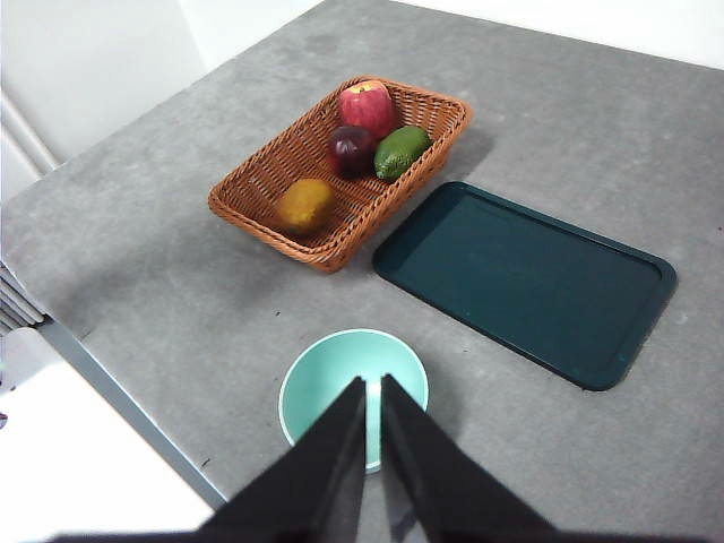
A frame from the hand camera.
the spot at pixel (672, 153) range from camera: 23 in
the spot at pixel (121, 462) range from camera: 18 in
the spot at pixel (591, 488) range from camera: 15 in
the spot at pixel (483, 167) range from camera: 25 in
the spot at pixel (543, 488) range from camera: 15 in
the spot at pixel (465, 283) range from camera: 20 in
